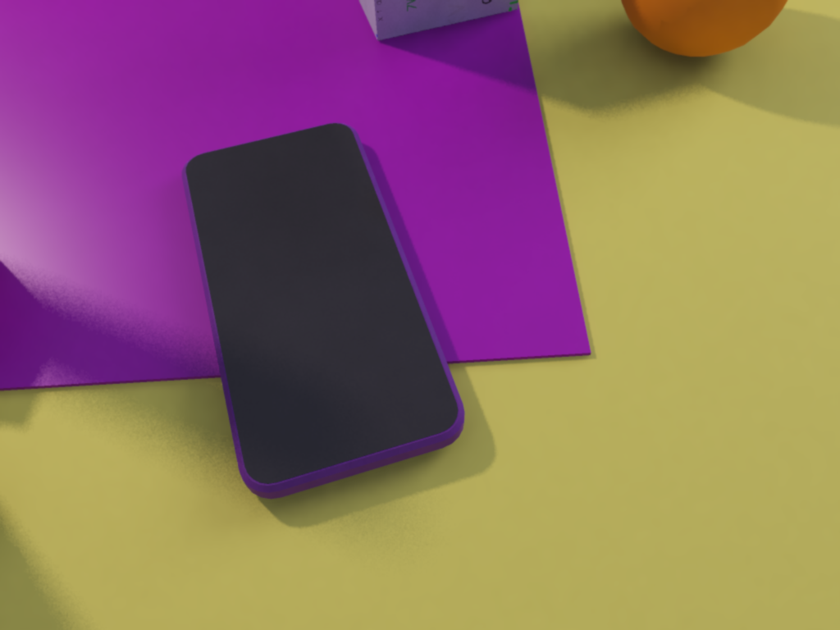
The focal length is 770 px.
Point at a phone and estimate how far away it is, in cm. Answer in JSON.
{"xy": [314, 312], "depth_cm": 24.7}
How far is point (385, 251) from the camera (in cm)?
26.1
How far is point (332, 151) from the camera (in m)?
0.288
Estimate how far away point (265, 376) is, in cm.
23.5
